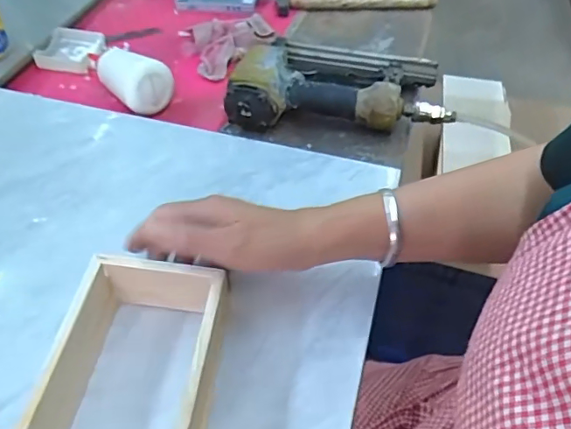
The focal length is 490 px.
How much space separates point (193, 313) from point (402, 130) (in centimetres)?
32.5

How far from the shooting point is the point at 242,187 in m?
0.50

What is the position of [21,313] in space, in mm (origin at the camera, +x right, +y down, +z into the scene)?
(-218, 82, 405)

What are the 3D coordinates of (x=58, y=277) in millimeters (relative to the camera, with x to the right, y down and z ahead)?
(-199, 55, 428)

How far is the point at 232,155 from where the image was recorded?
528mm

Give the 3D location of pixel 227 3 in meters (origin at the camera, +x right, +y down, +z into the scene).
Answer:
(-0.090, -0.330, 0.765)

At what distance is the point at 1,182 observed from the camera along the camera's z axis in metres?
0.50

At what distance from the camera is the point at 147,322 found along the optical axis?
1.310ft

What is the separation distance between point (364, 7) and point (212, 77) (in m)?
0.28

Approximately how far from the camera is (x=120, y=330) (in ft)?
1.29

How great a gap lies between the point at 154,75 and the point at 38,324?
311 mm

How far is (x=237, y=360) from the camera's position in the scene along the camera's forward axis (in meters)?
0.38

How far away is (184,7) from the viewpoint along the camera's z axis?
2.520 ft

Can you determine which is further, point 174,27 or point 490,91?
point 490,91

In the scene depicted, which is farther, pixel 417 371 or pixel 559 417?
pixel 417 371

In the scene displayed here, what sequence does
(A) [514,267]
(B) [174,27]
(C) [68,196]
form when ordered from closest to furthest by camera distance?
(A) [514,267] → (C) [68,196] → (B) [174,27]

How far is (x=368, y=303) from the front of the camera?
409mm

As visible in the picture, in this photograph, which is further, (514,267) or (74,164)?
(74,164)

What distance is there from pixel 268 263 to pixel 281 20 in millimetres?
510

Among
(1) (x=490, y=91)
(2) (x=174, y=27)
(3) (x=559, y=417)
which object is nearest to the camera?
(3) (x=559, y=417)

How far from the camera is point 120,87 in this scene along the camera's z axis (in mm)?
588

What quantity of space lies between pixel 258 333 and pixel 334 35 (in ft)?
1.61

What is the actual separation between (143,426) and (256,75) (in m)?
0.37
